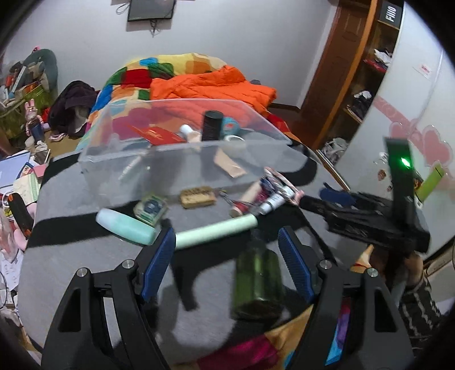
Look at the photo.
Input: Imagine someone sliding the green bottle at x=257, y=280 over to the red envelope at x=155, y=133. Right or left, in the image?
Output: left
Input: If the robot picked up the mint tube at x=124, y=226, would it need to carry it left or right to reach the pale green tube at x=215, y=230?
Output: right
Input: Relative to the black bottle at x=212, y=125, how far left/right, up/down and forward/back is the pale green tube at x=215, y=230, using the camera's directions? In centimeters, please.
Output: right: 0.6, down: 11.7, back: 2.3
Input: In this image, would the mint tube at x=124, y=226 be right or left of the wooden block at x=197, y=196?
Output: left
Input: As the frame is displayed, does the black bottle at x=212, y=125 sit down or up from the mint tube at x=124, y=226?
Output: up
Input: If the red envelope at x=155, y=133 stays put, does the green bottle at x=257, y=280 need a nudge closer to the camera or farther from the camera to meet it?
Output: farther
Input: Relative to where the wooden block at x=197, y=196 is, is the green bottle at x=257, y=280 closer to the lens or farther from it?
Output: closer
